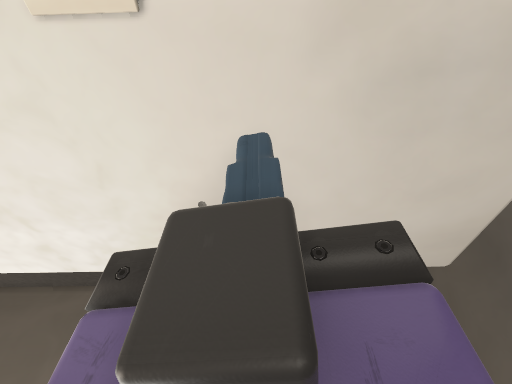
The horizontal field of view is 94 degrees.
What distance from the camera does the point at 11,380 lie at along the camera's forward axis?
1499 mm

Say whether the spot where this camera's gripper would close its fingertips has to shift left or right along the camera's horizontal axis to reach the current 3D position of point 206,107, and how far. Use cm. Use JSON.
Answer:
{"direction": "left", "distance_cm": 4.1}

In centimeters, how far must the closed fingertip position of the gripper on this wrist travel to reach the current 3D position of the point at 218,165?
8.7

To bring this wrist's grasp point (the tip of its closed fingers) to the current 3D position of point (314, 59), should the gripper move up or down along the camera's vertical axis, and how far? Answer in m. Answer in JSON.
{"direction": "up", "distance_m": 0.070}

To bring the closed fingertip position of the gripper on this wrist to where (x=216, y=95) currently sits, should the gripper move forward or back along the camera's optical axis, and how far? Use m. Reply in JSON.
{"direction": "forward", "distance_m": 0.033}

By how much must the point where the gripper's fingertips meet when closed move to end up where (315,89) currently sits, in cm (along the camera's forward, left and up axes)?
(3.0, -4.6, 5.4)

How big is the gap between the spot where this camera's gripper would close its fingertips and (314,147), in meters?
0.09

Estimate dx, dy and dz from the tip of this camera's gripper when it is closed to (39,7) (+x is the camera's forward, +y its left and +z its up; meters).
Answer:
(-0.007, 0.136, 0.090)

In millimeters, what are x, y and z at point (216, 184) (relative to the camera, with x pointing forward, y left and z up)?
(251, 42, 8)

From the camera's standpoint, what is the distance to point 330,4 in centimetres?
15.1

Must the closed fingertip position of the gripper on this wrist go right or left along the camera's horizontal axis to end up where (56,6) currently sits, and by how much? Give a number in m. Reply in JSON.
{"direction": "left", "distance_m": 0.126}

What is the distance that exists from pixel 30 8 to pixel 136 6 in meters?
0.07

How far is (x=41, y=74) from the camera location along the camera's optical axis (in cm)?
17.8

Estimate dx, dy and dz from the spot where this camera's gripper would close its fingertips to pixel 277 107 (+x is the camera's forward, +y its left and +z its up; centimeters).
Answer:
(3.9, -1.7, 4.3)

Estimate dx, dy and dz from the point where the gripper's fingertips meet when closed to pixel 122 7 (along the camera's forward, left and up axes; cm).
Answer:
(-0.7, 8.4, 9.0)

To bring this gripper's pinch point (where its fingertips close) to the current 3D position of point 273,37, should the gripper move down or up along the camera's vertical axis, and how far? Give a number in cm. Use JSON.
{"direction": "up", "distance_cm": 8.0}

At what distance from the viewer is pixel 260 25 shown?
15.8 centimetres

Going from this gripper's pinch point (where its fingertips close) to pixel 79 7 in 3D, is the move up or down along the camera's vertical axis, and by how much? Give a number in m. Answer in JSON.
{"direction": "up", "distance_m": 0.090}
